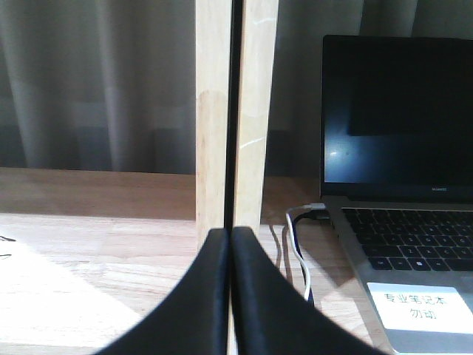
The gap between the jaw tips and the paper at (408, 307) is about 25.9 cm.
